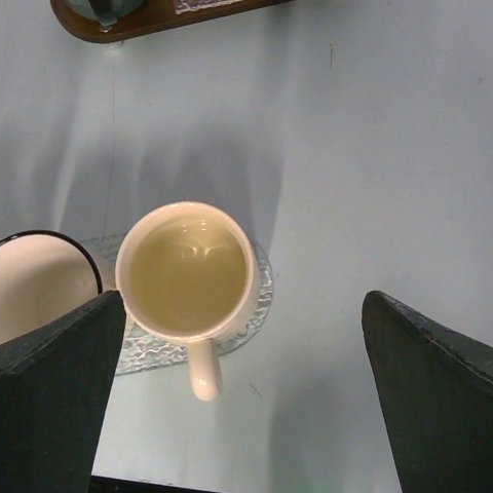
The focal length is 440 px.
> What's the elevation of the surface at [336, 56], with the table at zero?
0.0 centimetres.
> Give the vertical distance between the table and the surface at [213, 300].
1.8 centimetres.
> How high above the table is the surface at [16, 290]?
6.9 centimetres.
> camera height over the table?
36.7 centimetres.
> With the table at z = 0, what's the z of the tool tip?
21.7 centimetres.
